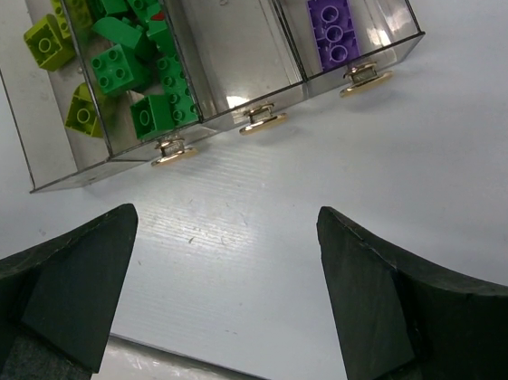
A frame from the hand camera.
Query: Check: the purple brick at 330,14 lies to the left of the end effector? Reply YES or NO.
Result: NO.
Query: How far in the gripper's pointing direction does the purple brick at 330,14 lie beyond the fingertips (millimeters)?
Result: 194 millimeters.
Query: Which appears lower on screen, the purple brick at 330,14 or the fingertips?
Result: The fingertips.
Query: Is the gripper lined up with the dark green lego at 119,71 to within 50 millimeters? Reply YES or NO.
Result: NO.
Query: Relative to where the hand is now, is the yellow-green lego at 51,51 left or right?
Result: Left.
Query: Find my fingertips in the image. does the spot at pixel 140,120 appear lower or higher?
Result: Higher.
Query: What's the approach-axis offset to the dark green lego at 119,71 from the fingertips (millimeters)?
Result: 162 millimeters.
